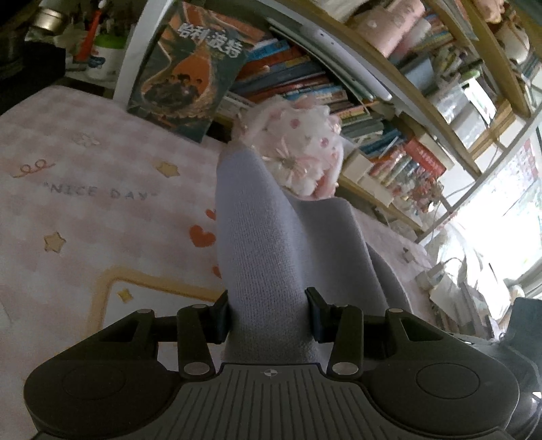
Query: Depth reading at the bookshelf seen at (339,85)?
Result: around 473 mm
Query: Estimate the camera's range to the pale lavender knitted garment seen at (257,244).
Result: around 127 mm
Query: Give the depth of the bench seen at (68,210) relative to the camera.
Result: around 211 mm
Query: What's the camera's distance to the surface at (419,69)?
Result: around 370 mm
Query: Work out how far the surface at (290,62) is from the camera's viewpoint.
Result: around 443 mm
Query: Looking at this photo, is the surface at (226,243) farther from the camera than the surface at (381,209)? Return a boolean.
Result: false
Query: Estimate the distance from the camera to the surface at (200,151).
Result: around 413 mm
